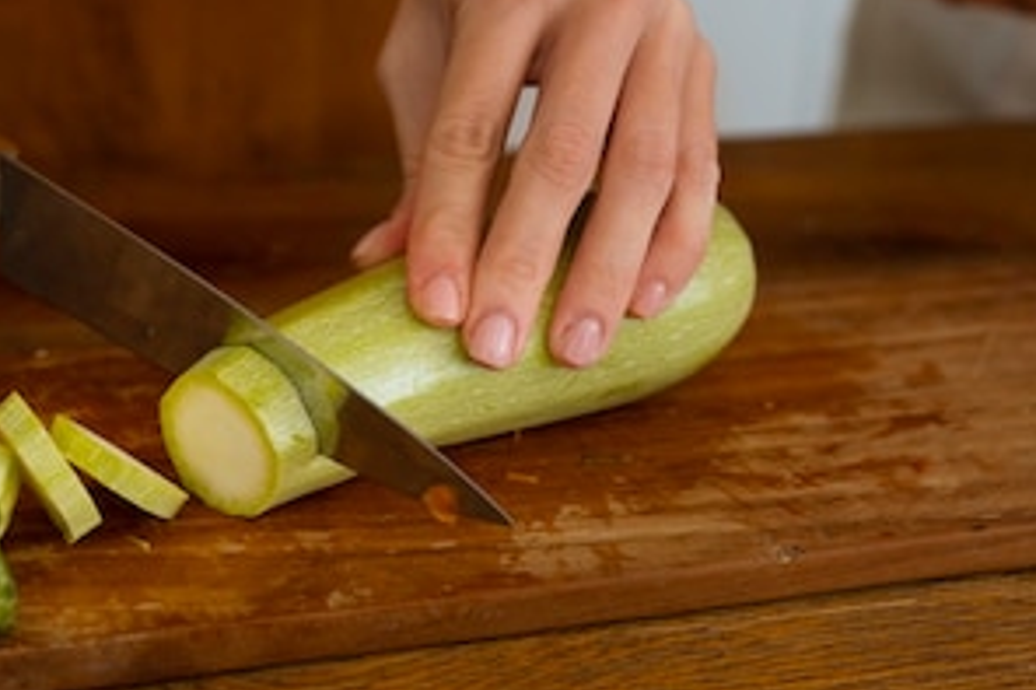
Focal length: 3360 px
Set the gripper width for the zucchini at <425, 376>: how wide is it? Answer in cm. 4.9 cm.
What's the camera depth reading for the kitchen knife at <162, 302>? Answer in cm. 92.2 cm.
The kitchen knife at <162, 302> is how far from the zucchini at <425, 376>? Answer in cm. 7.5 cm.
Guess the length of the zucchini at <425, 376>. Answer in cm. 16.4 cm.
